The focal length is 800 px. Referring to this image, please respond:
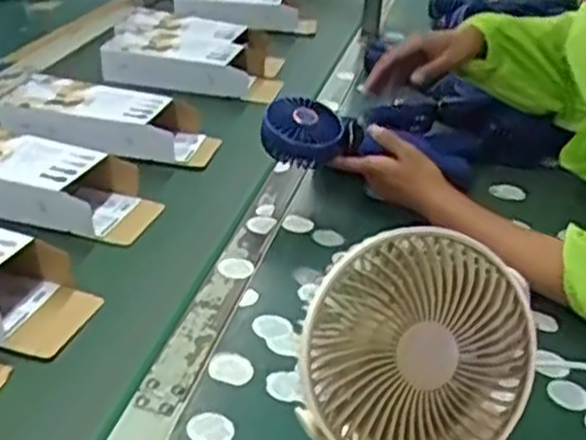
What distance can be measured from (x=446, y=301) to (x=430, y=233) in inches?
1.68

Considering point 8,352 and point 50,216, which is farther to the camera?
point 50,216

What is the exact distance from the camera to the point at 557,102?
0.92 metres

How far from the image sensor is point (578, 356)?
2.205ft

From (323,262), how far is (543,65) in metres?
0.33

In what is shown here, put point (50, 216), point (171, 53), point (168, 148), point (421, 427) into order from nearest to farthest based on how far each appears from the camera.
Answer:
point (421, 427)
point (50, 216)
point (168, 148)
point (171, 53)

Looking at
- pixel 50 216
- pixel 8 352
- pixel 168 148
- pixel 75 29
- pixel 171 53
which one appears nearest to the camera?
pixel 8 352

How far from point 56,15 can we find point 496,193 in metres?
0.81

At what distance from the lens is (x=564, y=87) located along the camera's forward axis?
0.88 meters

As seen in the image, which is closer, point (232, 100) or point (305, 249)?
point (305, 249)

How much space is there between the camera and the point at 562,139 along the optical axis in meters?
0.99

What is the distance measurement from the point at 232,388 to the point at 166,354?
6.1 centimetres

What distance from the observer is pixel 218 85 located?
1027mm

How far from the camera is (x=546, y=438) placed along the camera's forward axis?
24.04 inches

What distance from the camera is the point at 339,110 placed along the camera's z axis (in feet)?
3.42

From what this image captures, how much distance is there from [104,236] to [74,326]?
14.0cm

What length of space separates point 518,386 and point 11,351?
1.240 feet

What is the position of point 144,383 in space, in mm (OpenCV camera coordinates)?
(-112, 124, 605)

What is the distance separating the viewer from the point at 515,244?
0.77 m

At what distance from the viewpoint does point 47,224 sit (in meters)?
0.77

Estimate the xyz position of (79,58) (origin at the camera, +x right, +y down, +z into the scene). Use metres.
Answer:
(-0.279, -0.210, 1.040)

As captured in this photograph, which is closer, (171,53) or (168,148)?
(168,148)

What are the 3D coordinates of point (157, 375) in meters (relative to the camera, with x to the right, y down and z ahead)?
(-0.103, 0.119, 0.610)
